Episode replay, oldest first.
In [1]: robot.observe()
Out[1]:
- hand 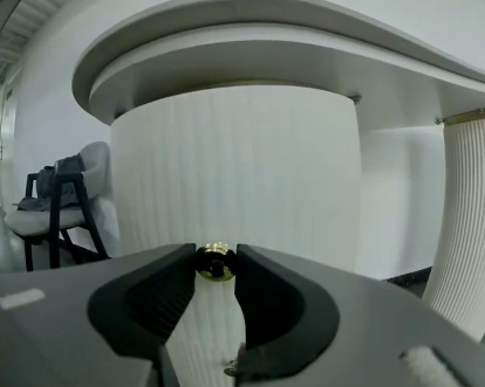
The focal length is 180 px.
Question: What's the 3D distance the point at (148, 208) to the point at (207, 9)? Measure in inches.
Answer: 5.9

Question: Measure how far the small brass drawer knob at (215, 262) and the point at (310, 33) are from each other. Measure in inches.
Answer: 6.7

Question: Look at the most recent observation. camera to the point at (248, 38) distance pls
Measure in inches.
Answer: 3.5

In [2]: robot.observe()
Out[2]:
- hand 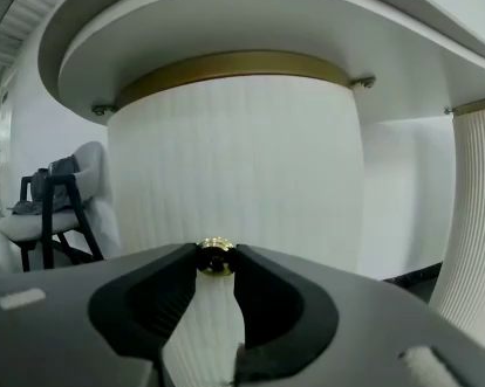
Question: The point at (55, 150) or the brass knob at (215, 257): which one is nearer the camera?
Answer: brass knob at (215, 257)

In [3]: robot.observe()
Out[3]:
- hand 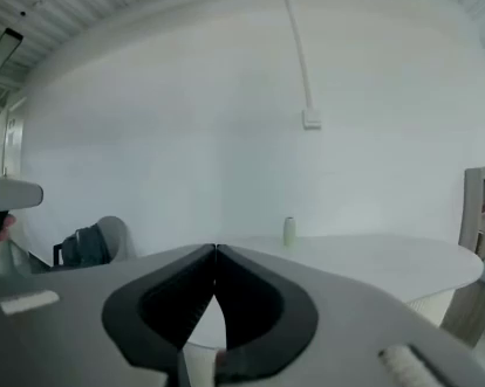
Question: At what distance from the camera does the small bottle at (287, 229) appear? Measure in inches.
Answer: 31.1

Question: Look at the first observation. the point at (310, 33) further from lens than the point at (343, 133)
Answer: no

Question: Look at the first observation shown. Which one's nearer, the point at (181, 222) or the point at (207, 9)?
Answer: point at (207, 9)

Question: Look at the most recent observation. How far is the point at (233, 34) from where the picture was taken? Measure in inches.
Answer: 29.7

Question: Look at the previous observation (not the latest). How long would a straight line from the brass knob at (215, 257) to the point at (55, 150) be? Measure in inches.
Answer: 56.6

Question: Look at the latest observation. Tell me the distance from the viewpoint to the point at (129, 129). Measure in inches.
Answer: 35.2

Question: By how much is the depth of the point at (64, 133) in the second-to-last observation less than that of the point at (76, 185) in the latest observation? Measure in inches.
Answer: 10.1

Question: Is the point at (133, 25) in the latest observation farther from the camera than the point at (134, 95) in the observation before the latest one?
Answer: yes

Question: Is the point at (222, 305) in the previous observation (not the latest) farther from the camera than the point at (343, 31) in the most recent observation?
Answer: no

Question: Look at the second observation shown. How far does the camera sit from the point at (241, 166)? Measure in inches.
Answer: 4.6

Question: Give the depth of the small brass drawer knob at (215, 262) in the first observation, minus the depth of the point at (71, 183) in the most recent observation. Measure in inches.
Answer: -35.6

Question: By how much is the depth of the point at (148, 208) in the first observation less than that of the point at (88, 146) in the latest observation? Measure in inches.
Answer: 32.2

